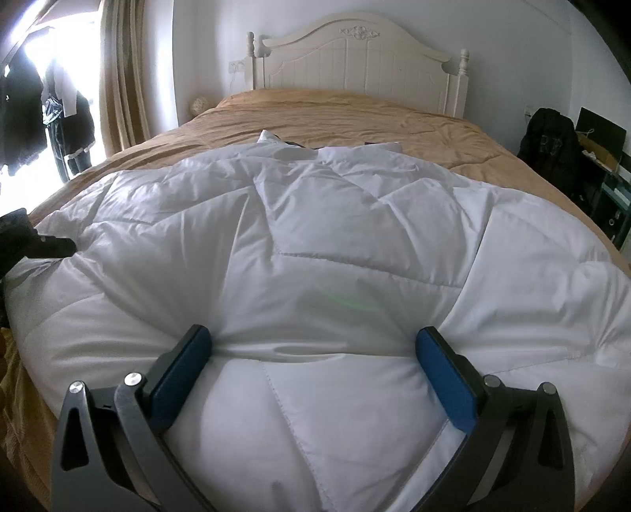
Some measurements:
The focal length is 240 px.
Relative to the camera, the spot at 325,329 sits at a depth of 105 mm.
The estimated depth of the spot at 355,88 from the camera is 1160 mm.
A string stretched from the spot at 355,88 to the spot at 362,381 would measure 1536 mm.
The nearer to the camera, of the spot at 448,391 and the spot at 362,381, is the spot at 448,391.
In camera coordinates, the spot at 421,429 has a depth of 69 mm.
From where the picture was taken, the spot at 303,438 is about 69 mm away.
